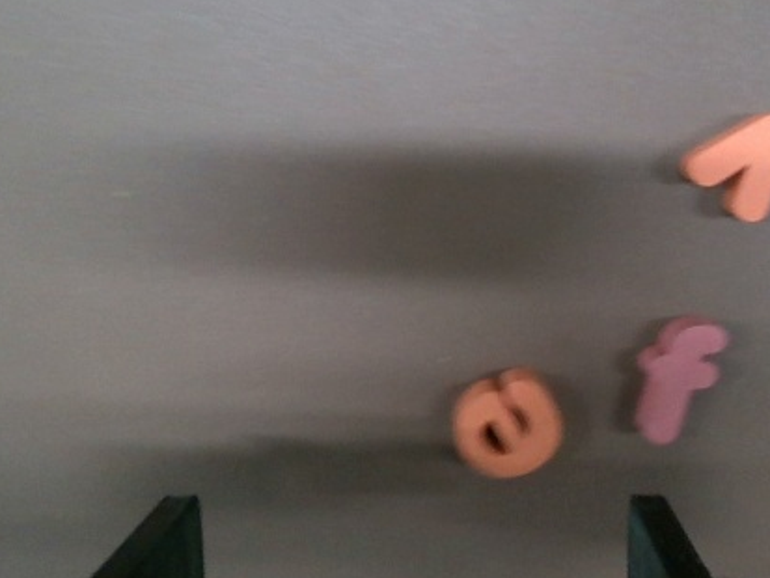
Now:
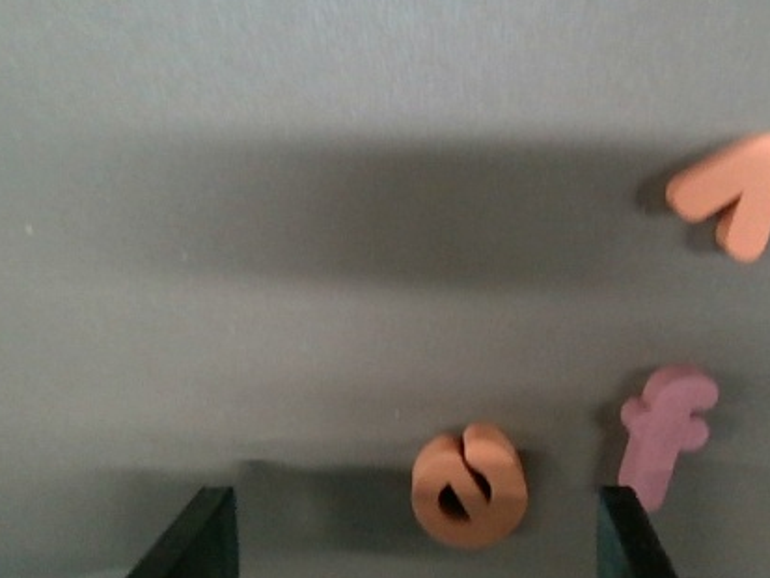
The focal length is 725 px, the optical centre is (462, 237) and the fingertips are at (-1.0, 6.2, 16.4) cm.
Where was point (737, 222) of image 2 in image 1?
[743, 191]
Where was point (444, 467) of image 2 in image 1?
[483, 407]
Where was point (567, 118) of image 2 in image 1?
[595, 100]
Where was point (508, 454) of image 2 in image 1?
[540, 394]
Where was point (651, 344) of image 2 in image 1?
[667, 297]
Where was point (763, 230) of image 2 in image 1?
[765, 197]
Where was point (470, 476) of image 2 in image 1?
[508, 414]
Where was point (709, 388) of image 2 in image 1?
[719, 335]
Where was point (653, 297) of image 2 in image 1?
[669, 256]
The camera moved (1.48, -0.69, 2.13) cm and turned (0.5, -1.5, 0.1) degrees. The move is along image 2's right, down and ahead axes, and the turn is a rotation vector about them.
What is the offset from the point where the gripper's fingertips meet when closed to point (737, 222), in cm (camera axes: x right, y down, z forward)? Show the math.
Same point in image 1: (743, 191)
Lens distortion: small
Without the rotation = (743, 191) rotated by (-0.5, 1.5, -0.1) degrees = (765, 196)
Parallax in x = 765 - 737 = 28 px
Pixels from centre = 765 - 462 = 303 px
Depth = (focal length * move right - pixels from centre * move ahead) / parallax = (725 * 1.48 - 303 * 2.13) / 28 = (1073 - 645.39) / 28 = 427.61 / 28 = 15.3 cm
Right of the camera = (x - centre x) * depth / focal length = (737 - 462) * 15.3 / 725 = 5.8 cm
Down from the camera = (y - centre y) * depth / focal length = (222 - 237) * 15.3 / 725 = -0.3 cm
Offset = (right, down, depth) - fingertips = (5.8, -0.3, 15.3) - (-1.0, 6.2, 16.4) = (6.8, -6.5, -1.1) cm
Between the fingers? no
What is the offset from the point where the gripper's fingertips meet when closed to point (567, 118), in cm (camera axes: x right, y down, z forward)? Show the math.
Same point in image 1: (595, 100)
Lens distortion: small
Without the rotation = (595, 100) rotated by (-0.5, 1.5, -0.1) degrees = (614, 106)
Parallax in x = 614 - 567 = 47 px
Pixels from centre = 614 - 462 = 152 px
Depth = (focal length * move right - pixels from centre * move ahead) / parallax = (725 * 1.48 - 152 * 2.13) / 47 = (1073 - 323.76) / 47 = 749.24 / 47 = 15.9 cm
Right of the camera = (x - centre x) * depth / focal length = (567 - 462) * 15.9 / 725 = 2.3 cm
Down from the camera = (y - centre y) * depth / focal length = (118 - 237) * 15.9 / 725 = -2.6 cm
Offset = (right, down, depth) - fingertips = (2.3, -2.6, 15.9) - (-1.0, 6.2, 16.4) = (3.3, -8.8, -0.5) cm
Between the fingers? no
